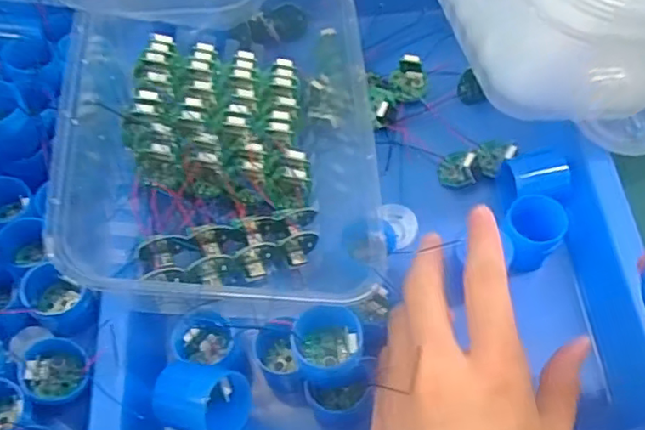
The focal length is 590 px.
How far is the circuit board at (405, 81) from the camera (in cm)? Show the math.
Opposite edges: (407, 53), (407, 103)
Real size ≈ 3.0 cm
Apparent size = 103 − 53 = 50 px
Depth = focal length × real size ÷ apparent size = 590 × 3.0 ÷ 50 = 35.4 cm
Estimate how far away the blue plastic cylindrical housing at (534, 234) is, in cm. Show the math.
Opposite edges: (532, 194), (532, 271)
Real size ≈ 4.1 cm
Apparent size = 271 − 194 = 77 px
Depth = focal length × real size ÷ apparent size = 590 × 4.1 ÷ 77 = 31.4 cm
